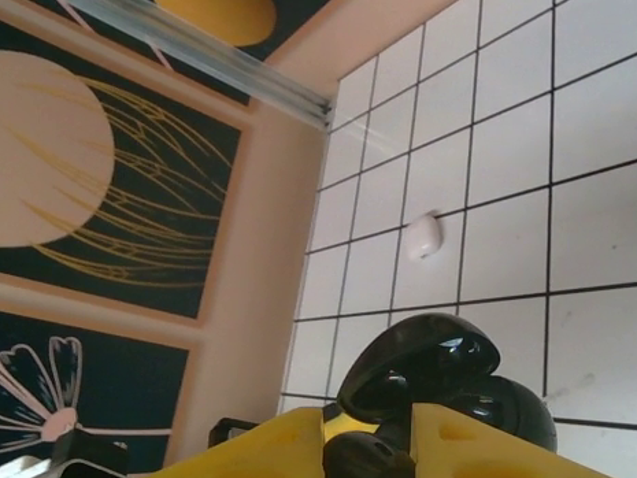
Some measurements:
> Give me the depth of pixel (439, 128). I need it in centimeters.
roughly 62.8 centimeters
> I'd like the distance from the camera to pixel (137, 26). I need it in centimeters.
roughly 79.7 centimeters
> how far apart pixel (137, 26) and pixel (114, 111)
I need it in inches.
roughly 5.3 inches
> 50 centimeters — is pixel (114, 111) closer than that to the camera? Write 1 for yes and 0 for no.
0
